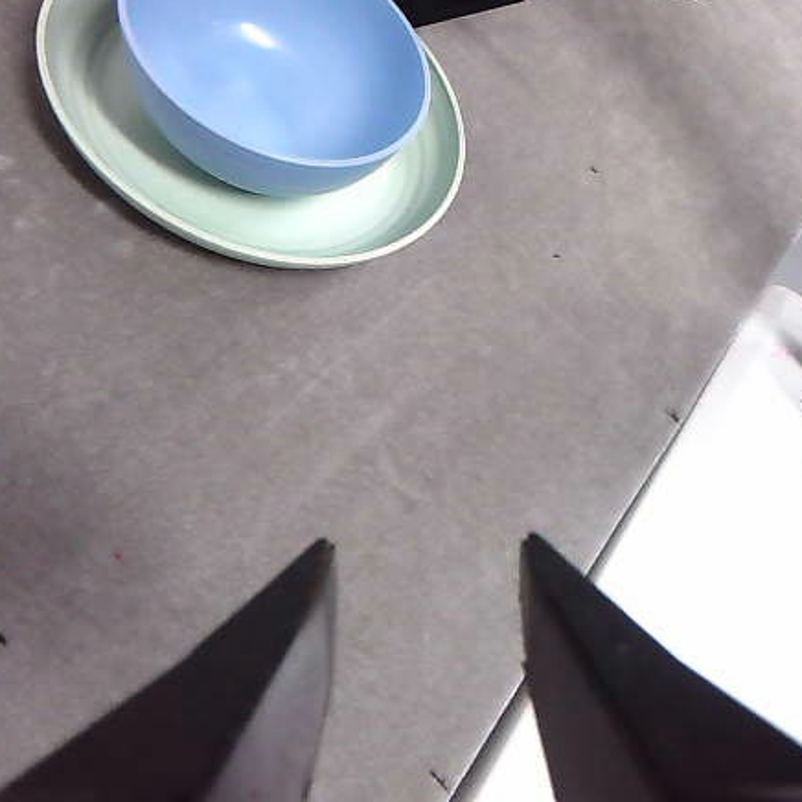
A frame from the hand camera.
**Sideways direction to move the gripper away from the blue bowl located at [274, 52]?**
Right.

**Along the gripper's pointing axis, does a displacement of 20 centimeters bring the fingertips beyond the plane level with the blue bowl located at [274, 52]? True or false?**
False.

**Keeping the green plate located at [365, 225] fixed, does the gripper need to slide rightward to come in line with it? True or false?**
False.

